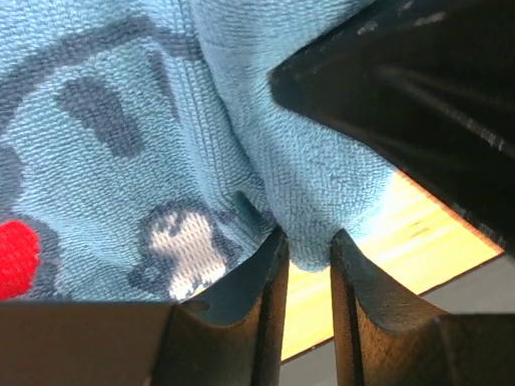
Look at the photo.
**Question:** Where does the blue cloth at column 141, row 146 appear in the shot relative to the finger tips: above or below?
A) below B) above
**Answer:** B

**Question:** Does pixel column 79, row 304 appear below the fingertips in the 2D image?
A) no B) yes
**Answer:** B

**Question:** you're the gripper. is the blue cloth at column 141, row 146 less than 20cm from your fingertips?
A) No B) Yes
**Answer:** B

